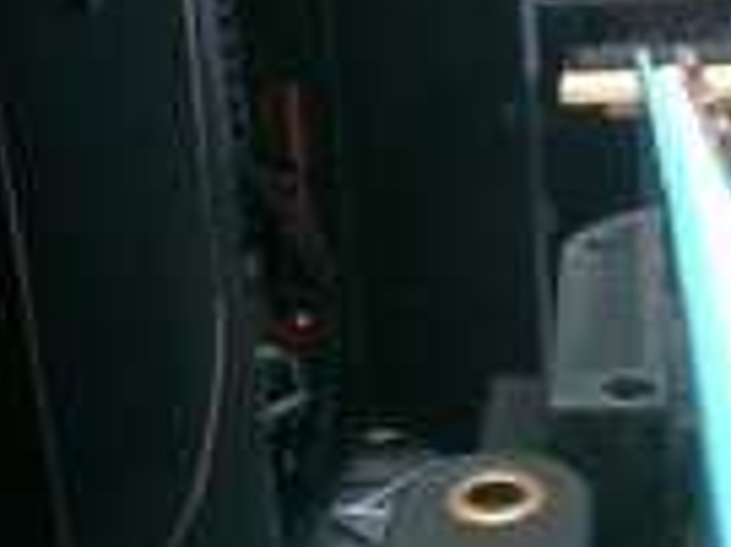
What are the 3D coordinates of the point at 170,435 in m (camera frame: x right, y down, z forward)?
(-0.228, 0.199, 1.523)

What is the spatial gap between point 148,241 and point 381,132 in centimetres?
57.7

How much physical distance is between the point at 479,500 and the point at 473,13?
1602 mm

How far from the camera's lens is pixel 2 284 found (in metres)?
1.429

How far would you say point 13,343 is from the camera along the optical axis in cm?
144.8

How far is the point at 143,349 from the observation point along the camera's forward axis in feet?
4.915

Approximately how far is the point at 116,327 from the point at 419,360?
0.624m

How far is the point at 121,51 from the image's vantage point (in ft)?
4.618

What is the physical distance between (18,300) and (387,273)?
725 millimetres

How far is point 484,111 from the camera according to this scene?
1652 millimetres

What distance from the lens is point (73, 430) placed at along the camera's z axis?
154.3cm

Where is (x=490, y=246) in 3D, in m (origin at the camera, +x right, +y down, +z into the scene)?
(0.184, -0.039, 1.718)

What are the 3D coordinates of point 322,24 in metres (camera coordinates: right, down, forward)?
(-0.062, -0.409, 1.998)

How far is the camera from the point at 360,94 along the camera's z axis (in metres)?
1.963

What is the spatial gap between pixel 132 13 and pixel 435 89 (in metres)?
0.509

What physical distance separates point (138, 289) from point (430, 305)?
567 millimetres

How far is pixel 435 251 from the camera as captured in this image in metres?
1.859

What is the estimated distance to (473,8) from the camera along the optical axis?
5.336ft
